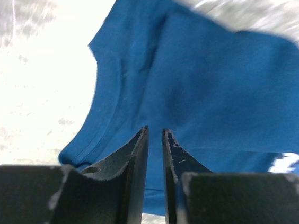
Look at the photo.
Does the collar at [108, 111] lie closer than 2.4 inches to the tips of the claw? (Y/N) N
